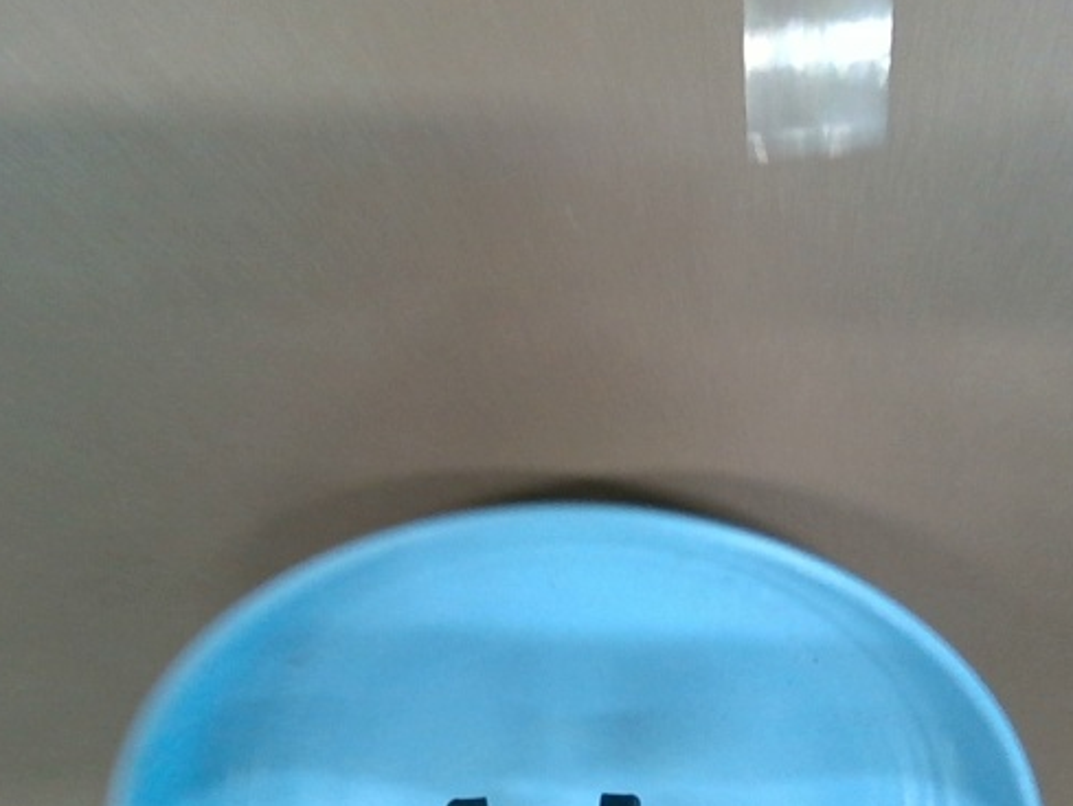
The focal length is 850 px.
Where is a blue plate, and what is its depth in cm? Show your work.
Position in the image: (538, 659)
Edge pixels: (144, 713), (1033, 775)
Apparent span = sqrt((1033 - 144)**2 + (775 - 713)**2) = 891 px
Actual span ~ 17.6 cm
Distance = focal length * actual span / apparent span = 850 * 17.6 / 891 = 16.8 cm
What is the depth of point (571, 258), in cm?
15.2
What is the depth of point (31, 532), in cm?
17.4
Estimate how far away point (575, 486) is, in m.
0.170
